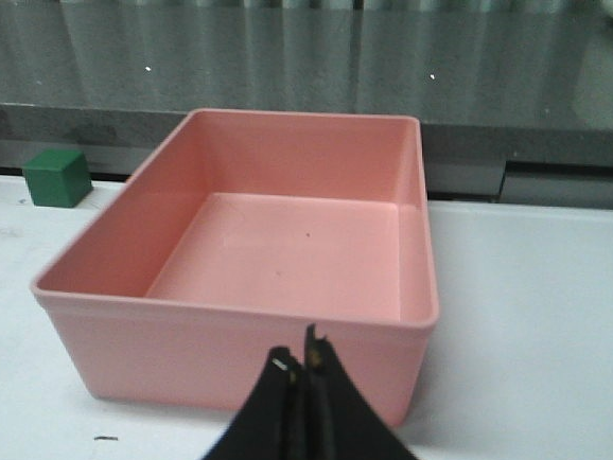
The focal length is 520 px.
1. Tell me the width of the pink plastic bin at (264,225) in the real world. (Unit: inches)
9.4 inches
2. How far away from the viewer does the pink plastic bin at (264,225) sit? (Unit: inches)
21.5 inches
